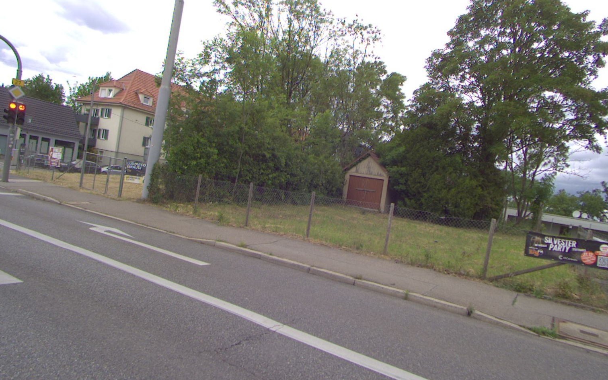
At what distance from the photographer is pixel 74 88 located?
64952mm

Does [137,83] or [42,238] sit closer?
[42,238]

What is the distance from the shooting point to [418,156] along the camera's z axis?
965 inches

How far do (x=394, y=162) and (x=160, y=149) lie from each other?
51.6ft

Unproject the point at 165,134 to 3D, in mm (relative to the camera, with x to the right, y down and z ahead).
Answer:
(-5706, -2194, 16475)

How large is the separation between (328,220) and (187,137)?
6519 mm

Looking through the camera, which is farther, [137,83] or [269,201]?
[137,83]

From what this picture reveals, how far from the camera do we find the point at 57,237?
25.3 feet

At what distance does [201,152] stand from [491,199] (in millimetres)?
17780

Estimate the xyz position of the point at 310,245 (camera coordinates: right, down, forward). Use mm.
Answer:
(170, 1379, 10318)

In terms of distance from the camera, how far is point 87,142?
164 feet

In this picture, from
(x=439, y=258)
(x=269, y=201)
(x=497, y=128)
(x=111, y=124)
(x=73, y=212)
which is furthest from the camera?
(x=111, y=124)

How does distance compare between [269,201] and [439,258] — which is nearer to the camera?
[439,258]

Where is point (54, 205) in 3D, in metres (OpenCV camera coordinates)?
(-7.77, 0.48, 12.45)

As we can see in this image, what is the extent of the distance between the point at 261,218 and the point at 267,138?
16.1ft

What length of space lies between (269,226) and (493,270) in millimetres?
6306

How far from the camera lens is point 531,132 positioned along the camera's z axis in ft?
82.8

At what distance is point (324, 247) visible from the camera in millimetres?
10238

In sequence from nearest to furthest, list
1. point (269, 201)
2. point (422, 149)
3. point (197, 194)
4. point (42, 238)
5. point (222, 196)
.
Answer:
point (42, 238) → point (197, 194) → point (222, 196) → point (269, 201) → point (422, 149)

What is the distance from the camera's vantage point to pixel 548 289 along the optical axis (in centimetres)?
822

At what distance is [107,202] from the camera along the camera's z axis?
46.3ft

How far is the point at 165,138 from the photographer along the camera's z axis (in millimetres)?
16408

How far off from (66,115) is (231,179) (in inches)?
1700
